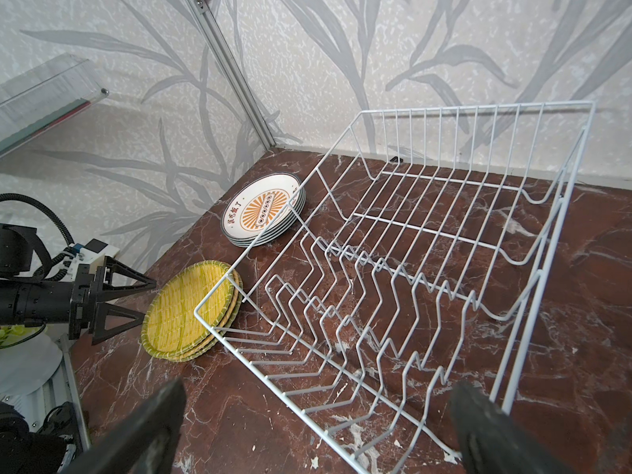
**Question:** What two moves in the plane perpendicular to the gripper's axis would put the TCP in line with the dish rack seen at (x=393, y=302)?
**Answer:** right 110 mm, then down 159 mm

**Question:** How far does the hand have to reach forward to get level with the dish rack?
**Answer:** roughly 243 mm

